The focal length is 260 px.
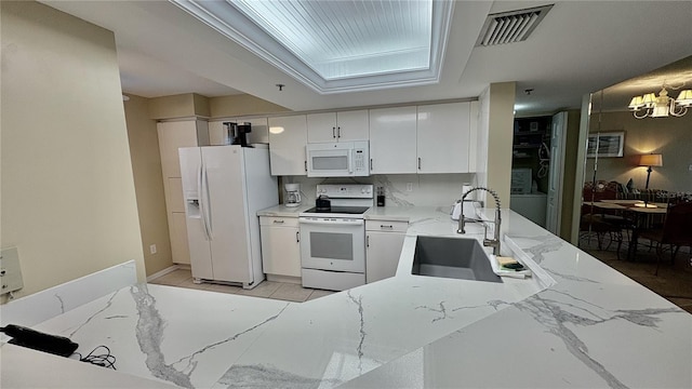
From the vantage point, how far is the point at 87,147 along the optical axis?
1278 mm

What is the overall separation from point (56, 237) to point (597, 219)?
4972 mm

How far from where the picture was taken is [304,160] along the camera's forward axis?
335 cm

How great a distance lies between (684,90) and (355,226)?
11.0 ft

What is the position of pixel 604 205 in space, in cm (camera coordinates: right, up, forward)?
(317, -14, 324)

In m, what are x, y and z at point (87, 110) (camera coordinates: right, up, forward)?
(-1.25, 0.41, 1.28)

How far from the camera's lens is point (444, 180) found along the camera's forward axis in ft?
10.7

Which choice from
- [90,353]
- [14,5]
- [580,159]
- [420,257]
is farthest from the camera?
[580,159]

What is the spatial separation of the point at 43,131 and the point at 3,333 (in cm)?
78

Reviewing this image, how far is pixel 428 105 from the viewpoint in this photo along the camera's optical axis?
2.96 metres

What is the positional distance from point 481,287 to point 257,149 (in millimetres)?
2829

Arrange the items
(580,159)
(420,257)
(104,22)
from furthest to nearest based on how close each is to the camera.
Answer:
1. (580,159)
2. (420,257)
3. (104,22)

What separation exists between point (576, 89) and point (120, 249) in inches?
154

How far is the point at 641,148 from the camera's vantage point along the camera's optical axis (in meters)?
2.96

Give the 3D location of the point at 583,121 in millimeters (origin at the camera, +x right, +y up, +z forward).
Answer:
(2833, 871, 3150)

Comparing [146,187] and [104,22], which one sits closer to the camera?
[104,22]

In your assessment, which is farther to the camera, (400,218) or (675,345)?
(400,218)

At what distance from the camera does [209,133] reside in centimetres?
359

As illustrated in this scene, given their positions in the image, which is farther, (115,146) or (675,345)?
(115,146)

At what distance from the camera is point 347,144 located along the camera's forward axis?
10.2 ft

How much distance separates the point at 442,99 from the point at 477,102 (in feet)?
1.16

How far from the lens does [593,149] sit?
3164 millimetres

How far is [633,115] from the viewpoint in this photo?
298 cm
